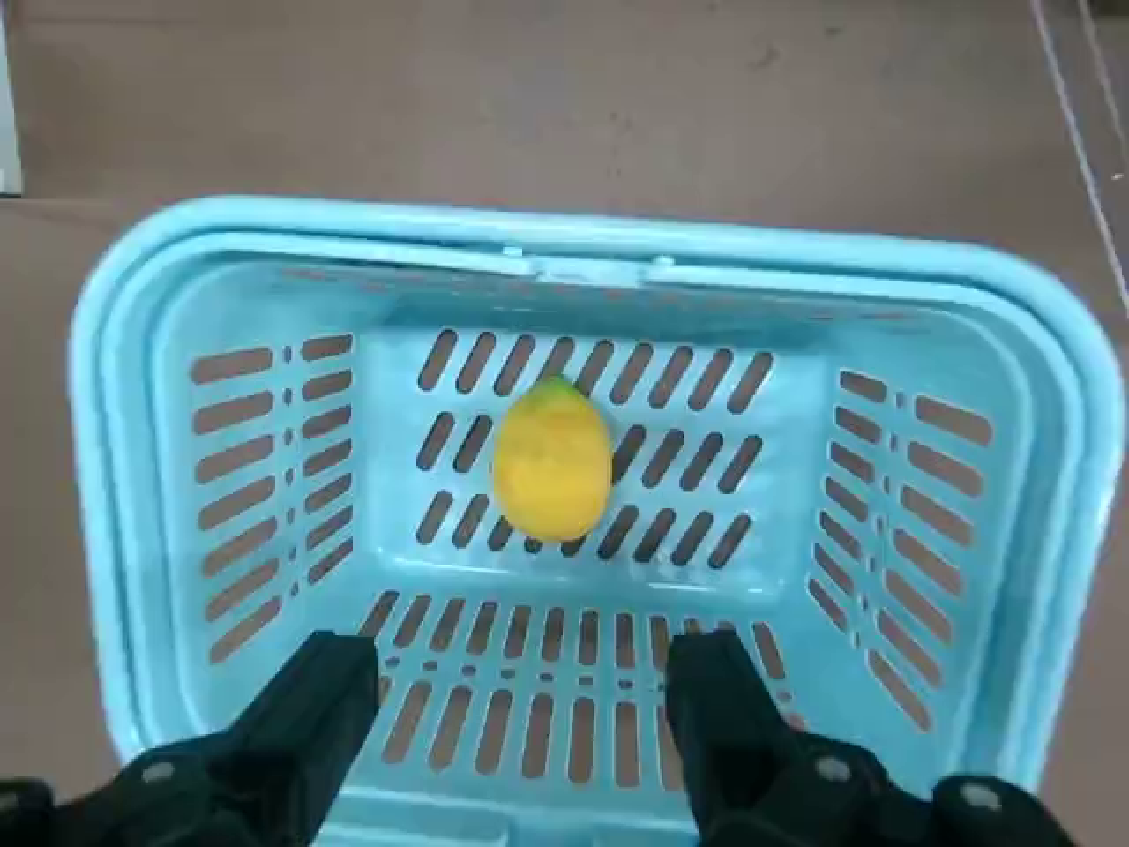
the yellow fruit at column 553, row 459 width (real): 2.4in
the yellow fruit at column 553, row 459 end-to-end length: 3.4in
